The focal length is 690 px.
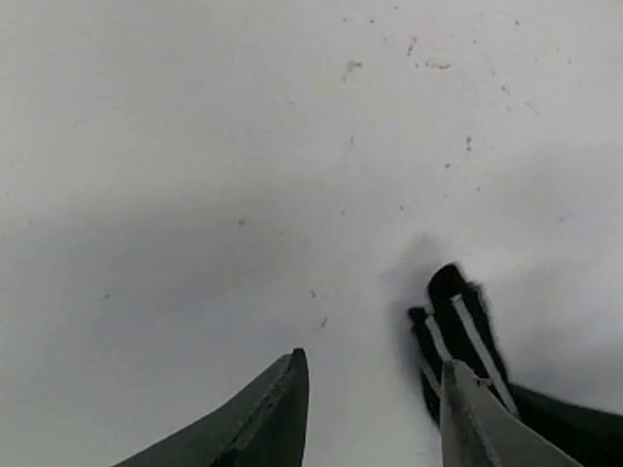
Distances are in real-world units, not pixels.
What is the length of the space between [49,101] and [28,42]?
0.02 m

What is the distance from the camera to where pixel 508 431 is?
97 mm

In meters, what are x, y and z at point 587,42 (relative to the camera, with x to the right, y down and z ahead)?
(0.142, -0.098, 0.344)

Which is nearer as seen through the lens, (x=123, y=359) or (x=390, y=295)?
(x=123, y=359)

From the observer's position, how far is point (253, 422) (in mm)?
102

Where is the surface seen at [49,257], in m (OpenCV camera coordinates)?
(-0.087, 0.008, 0.241)

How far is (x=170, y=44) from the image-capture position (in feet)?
0.83

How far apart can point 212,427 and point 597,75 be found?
31.9cm

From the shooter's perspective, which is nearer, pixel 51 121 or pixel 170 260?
pixel 51 121

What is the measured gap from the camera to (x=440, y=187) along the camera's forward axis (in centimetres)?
31.1

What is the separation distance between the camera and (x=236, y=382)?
0.903ft

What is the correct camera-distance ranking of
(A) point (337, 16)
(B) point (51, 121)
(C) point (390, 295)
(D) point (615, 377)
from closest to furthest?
(B) point (51, 121)
(A) point (337, 16)
(C) point (390, 295)
(D) point (615, 377)

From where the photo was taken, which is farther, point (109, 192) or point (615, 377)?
point (615, 377)

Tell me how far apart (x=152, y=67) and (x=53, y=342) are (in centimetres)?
10.1

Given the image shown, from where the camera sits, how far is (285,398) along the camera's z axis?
119 mm

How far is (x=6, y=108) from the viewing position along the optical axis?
0.23m

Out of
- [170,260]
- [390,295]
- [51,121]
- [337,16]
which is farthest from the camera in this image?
[390,295]

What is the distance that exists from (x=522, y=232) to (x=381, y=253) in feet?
0.28

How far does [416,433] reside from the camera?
0.32 m

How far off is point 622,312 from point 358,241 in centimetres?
18.7

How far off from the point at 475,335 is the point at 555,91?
0.15 m

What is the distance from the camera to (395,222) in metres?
0.30

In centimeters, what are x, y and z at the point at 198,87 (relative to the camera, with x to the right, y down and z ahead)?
(-4.0, -5.2, 25.8)
